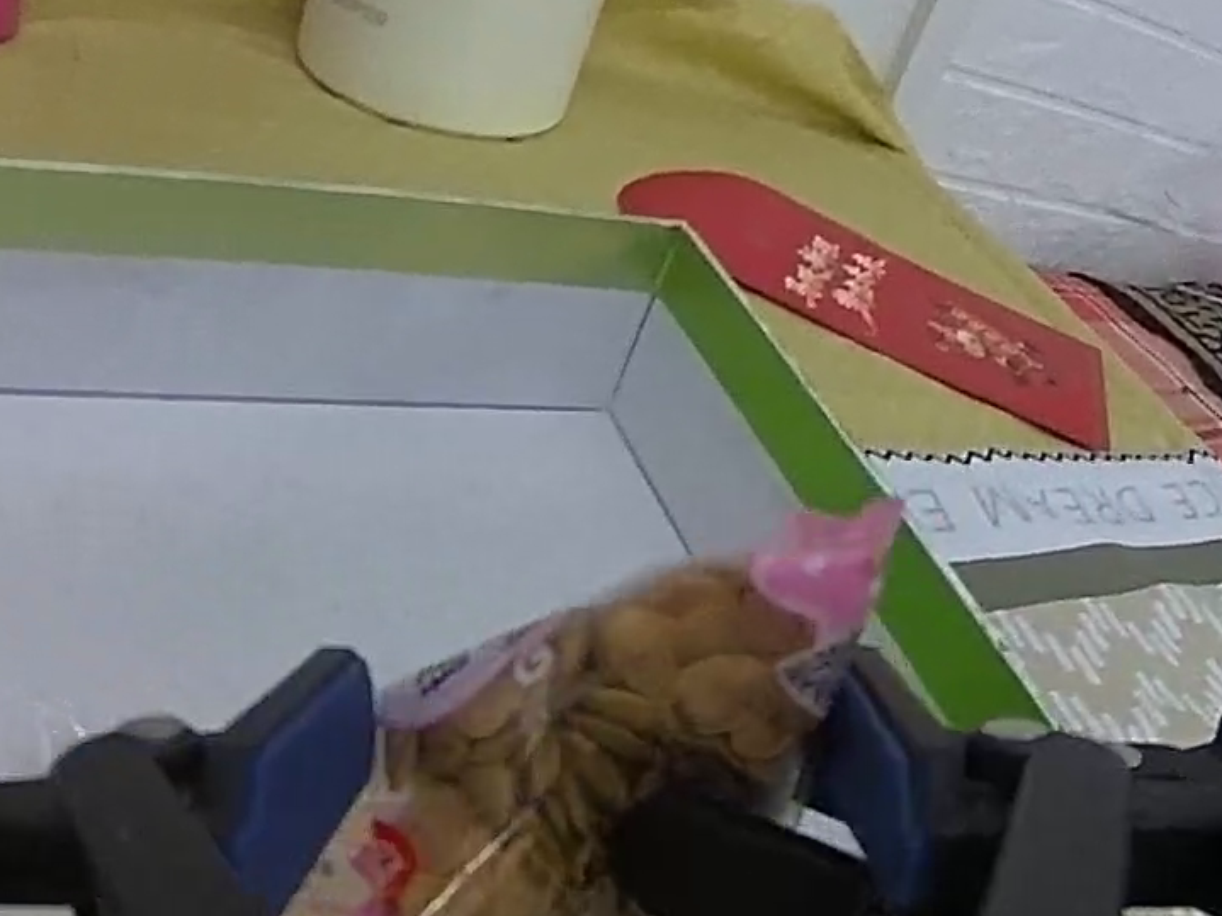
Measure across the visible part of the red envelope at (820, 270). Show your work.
Actual span ~ 23.3 cm
Edge pixels: (636, 179), (1107, 411)
Span in pixels = sqrt((1107 - 636)**2 + (411 - 179)**2) = 525 px
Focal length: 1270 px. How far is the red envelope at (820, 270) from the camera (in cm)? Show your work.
Depth = focal length * actual span / span in pixels = 1270 * 23.3 / 525 = 56.4 cm
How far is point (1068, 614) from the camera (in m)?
0.397
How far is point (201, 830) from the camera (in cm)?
8.1
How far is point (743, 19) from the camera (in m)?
0.689
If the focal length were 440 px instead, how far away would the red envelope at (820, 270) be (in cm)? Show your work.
Depth = focal length * actual span / span in pixels = 440 * 23.3 / 525 = 19.5 cm
